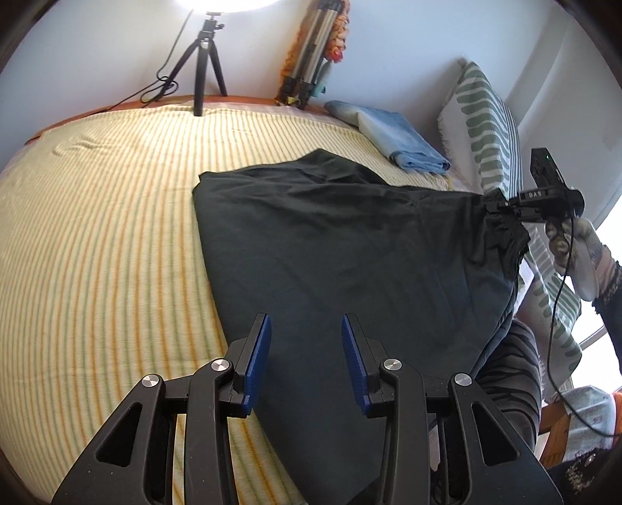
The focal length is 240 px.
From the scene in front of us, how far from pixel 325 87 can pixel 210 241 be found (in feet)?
1.859

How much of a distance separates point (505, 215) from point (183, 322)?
44.7 centimetres

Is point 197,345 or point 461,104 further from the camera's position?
point 461,104

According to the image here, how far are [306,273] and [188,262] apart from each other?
92 mm

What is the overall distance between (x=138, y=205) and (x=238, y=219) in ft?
0.351

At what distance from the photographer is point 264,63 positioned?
0.409 metres

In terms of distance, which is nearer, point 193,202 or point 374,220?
point 193,202

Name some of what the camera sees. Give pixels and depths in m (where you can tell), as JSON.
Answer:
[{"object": "ring-light tripod", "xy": [202, 78]}, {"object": "green-striped pillow", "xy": [490, 128], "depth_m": 0.528}, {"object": "yellow striped bed", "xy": [97, 232]}]

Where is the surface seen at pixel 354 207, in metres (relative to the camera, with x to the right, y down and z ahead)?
(0.050, -0.051, 0.244)

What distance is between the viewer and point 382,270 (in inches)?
8.07

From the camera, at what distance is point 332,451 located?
4.09 inches

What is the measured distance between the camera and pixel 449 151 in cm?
65.6

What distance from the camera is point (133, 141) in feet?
0.789

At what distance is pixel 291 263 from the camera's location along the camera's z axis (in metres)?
0.182

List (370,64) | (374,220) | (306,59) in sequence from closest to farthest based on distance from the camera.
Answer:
(374,220) < (306,59) < (370,64)

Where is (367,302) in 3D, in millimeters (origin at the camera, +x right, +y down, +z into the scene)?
(47, 37, 181)

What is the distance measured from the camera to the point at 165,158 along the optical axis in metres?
0.235

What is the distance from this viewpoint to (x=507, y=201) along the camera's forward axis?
0.869 ft
